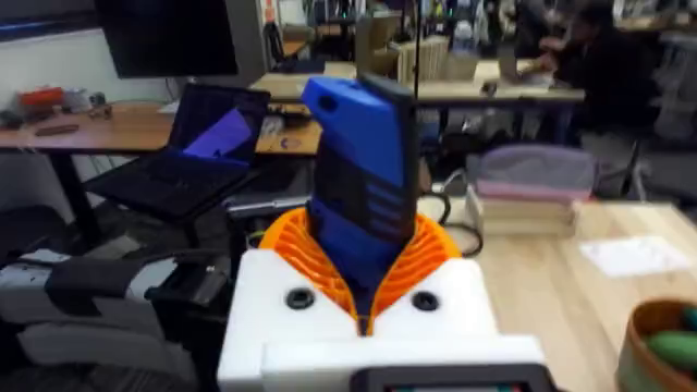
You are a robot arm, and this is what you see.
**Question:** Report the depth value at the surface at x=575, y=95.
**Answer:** 7.1 ft.

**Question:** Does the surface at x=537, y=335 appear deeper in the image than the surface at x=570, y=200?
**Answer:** Nope.

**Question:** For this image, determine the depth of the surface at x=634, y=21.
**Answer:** 10.8 ft.

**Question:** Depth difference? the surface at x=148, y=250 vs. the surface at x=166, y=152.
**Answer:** 3.1 ft.

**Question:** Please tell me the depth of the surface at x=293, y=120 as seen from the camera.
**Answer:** 5.4 ft.

